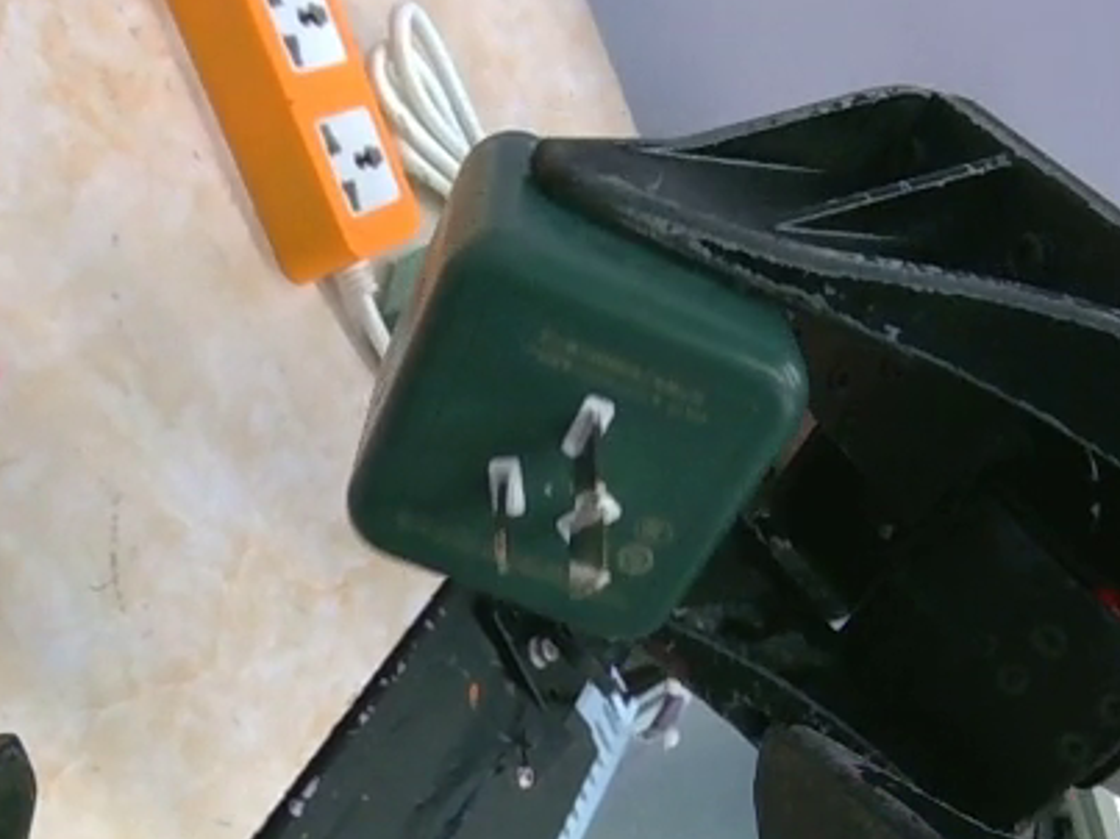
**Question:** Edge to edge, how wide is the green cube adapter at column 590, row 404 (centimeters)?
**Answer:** approximately 5.7 cm

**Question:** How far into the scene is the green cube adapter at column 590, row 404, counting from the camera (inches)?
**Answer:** approximately 6.7 in

